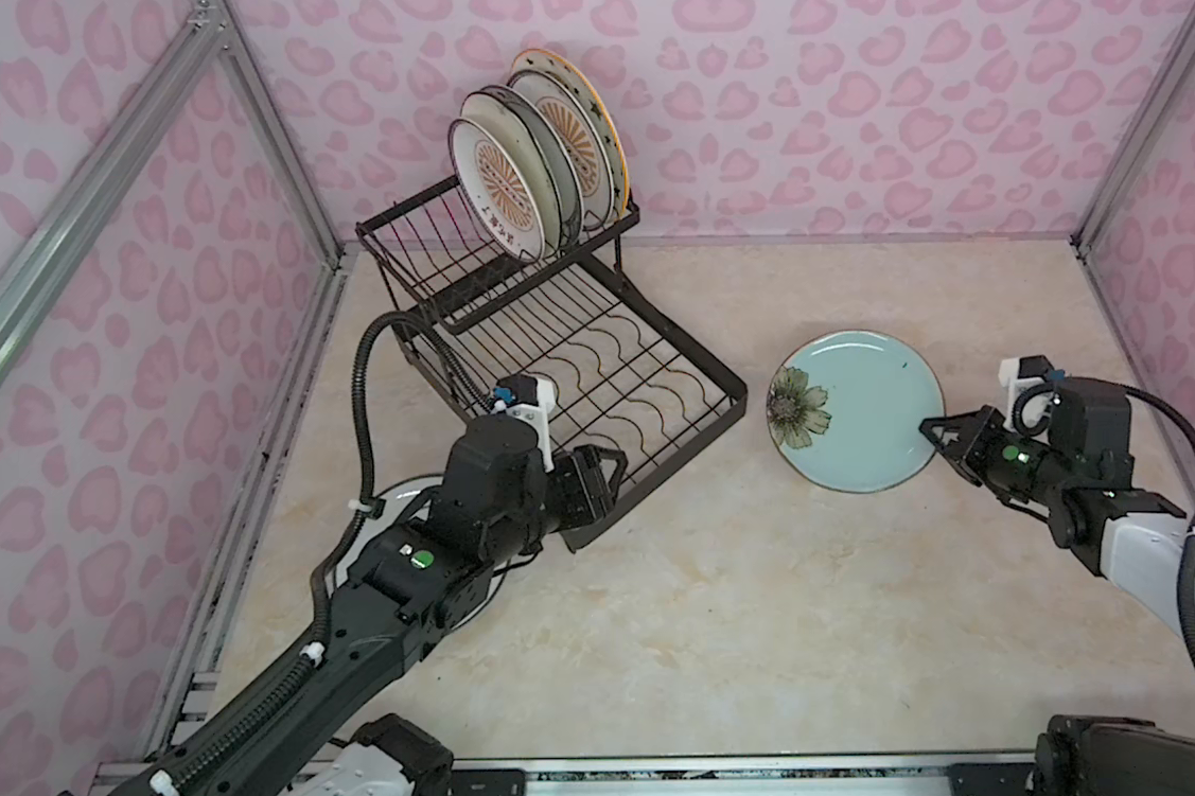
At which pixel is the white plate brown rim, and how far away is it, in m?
(506, 134), 0.868 m
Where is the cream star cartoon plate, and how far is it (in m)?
(525, 62), 0.902 m
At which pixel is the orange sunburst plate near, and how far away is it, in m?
(486, 183), 0.949 m
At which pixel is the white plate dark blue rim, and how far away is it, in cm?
(551, 143), 82.8 cm
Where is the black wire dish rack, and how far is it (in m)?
(615, 370), 1.053 m
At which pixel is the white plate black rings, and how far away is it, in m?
(333, 567), 0.603 m
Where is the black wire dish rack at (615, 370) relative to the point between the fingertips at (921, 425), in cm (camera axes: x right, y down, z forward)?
-35.3, -4.9, 16.9
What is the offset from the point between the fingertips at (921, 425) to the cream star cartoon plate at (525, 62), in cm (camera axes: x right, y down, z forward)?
-44.5, -41.1, 1.8
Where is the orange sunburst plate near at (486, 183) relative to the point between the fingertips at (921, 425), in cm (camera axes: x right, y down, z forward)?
-50.1, -28.0, 6.5
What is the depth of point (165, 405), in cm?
90.0
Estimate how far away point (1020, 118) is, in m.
1.107
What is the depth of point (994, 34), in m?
1.005
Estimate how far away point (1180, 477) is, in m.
1.020
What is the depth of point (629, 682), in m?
0.828
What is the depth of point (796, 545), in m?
0.920
